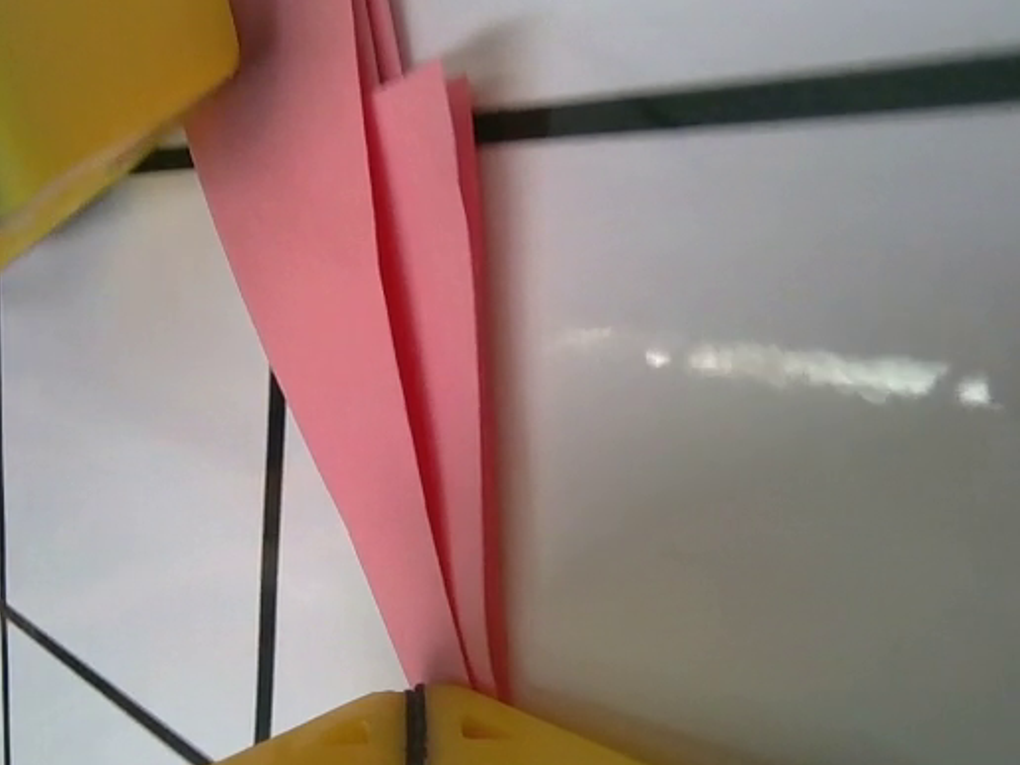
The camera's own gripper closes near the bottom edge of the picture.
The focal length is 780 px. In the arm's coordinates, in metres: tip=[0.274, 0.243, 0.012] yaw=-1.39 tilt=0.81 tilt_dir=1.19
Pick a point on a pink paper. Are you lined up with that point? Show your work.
Pink paper: at (277, 143)
Going straight down, the gripper lands at: (445, 722)
Gap right in the image ≈ -0.020 m
Gap up in the image ≈ 0.073 m
Image right, in the arm's axes = (cos(yaw), sin(yaw)) = (cos(-1.39), sin(-1.39)) = (0.180, -0.984)
Image up, in the arm's axes = (-sin(yaw), cos(yaw)) = (0.984, 0.180)
Move = gap right × image right + gap up × image up = -0.020 × (0.180, -0.984) + 0.073 × (0.984, 0.180) = (0.068, 0.033) m
New position = tip + move = (0.274, 0.243) + (0.068, 0.033) = (0.342, 0.276) m
Length of the move = √(0.068² + 0.033²) = 0.076 m
Lined up (within 0.02 m)? 0.076 ≥ 0.02, so no
